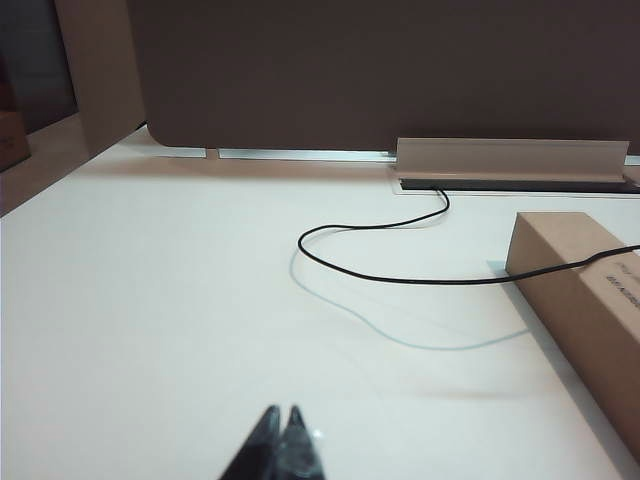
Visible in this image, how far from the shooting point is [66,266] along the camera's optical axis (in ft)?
1.525

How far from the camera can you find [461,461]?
0.270 metres

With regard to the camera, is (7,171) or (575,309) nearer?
(575,309)

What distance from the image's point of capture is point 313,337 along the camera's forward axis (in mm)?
370

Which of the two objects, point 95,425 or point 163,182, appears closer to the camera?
point 95,425

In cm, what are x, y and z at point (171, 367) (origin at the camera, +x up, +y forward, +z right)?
(-9.4, 33.8, -11.6)

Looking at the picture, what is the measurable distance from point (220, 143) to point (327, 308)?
48.2 centimetres

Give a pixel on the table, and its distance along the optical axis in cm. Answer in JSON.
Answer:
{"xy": [151, 301], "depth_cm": 41.2}

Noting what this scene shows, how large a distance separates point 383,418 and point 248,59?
1.967 ft

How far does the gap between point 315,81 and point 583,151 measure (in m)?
0.444

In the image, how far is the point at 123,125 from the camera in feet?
6.940

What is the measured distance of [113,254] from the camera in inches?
19.20

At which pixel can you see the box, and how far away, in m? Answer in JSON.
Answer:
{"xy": [590, 290], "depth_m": 0.322}

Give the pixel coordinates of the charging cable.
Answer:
(370,277)

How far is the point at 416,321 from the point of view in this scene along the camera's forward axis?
391 mm

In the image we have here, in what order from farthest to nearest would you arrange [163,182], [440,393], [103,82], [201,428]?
1. [103,82]
2. [163,182]
3. [440,393]
4. [201,428]

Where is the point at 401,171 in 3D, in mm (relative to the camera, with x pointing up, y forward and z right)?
(116, 751, 121)

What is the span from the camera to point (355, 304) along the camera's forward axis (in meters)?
0.411

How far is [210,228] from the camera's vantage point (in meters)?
0.547

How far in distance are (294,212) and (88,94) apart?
6.271ft
